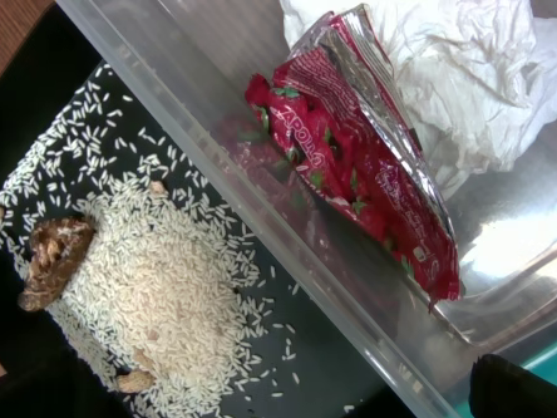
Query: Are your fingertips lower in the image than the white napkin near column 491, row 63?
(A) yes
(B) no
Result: A
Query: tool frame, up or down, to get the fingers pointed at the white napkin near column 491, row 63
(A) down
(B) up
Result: B
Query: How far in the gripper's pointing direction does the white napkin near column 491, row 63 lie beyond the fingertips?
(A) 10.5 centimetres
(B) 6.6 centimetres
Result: A
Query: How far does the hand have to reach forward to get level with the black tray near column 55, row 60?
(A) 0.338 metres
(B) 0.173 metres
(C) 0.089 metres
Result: B
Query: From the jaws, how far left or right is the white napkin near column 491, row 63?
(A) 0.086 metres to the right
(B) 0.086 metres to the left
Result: A
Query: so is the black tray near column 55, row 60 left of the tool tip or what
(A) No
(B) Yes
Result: B
